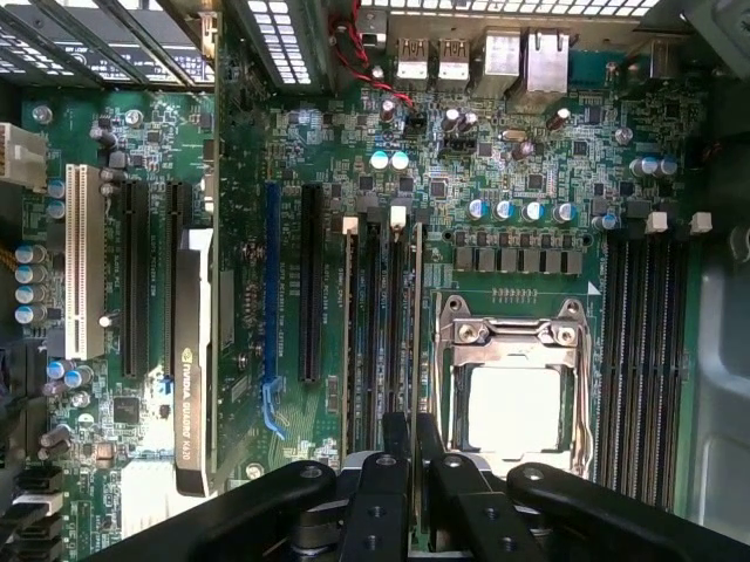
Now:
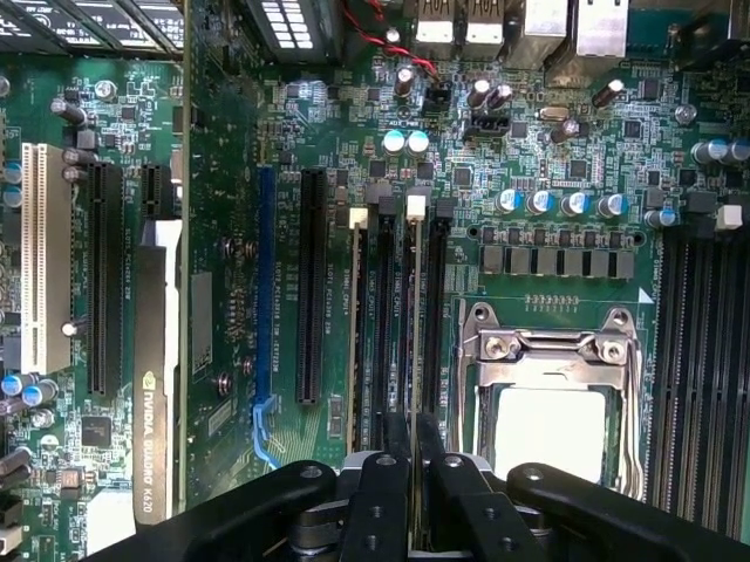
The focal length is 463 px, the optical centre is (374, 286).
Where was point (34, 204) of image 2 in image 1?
[76, 215]
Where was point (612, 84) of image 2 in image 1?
[560, 112]
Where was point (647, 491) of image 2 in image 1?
[597, 454]
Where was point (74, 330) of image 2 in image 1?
[109, 322]
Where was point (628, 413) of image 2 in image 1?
[580, 388]
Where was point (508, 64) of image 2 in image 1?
[474, 95]
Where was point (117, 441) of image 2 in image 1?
[145, 418]
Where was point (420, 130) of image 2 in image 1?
[401, 150]
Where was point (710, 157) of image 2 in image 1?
[643, 172]
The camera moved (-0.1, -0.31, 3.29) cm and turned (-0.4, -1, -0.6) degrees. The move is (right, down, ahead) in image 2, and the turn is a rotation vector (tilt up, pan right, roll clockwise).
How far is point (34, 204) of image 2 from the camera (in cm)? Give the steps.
Same point in image 1: (76, 215)
Lens distortion: small
Corrected for the turn = (76, 215) rotated by (0.4, 1, 0.6) degrees = (88, 209)
Parallax in x = 88 - 34 = 54 px
Pixels from centre = 88 - 374 = -286 px
Depth = (focal length · move right - pixels from centre · move ahead) / parallax = (463 · (-0.1) - (-286) · 3.29) / 54 = (-46.3 - (-940.94)) / 54 = 894.64 / 54 = 16.6 cm
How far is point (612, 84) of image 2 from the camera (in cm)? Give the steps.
Same point in image 1: (560, 112)
Lens distortion: small
Corrected for the turn = (560, 112) rotated by (0.4, 1, 0.6) degrees = (572, 109)
Parallax in x = 572 - 612 = -40 px
Pixels from centre = 572 - 374 = 198 px
Depth = (focal length · move right - pixels from centre · move ahead) / parallax = (463 · (-0.1) - 198 · 3.29) / (-40) = (-46.3 - 651.42) / (-40) = -697.72 / (-40) = 17.4 cm
